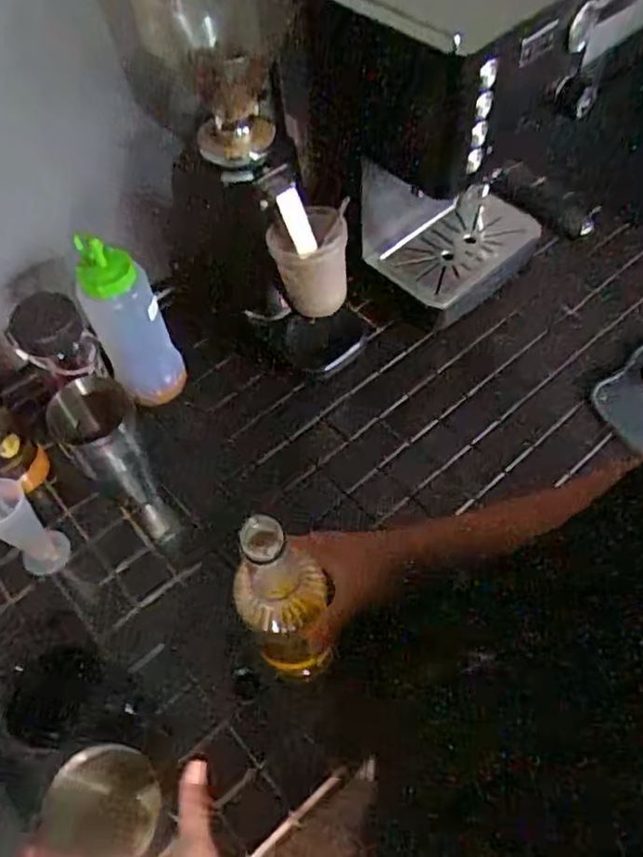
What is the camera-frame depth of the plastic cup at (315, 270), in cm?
73.4
